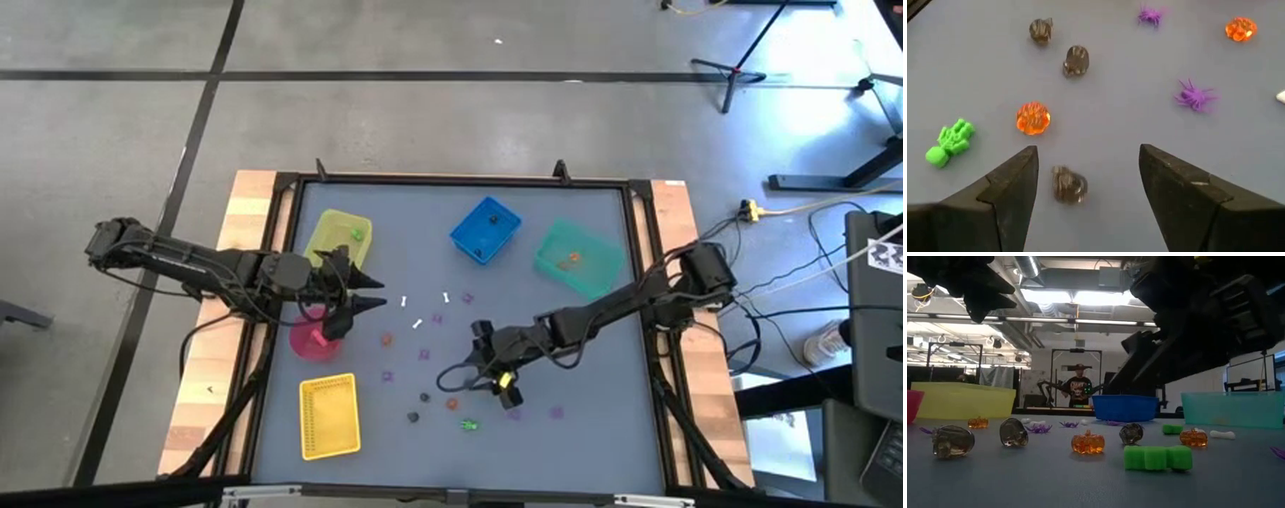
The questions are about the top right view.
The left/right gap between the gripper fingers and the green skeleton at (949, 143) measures 0.09 m left.
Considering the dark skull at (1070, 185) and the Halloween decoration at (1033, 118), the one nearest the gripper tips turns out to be the dark skull.
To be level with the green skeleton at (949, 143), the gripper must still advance 0.04 m.
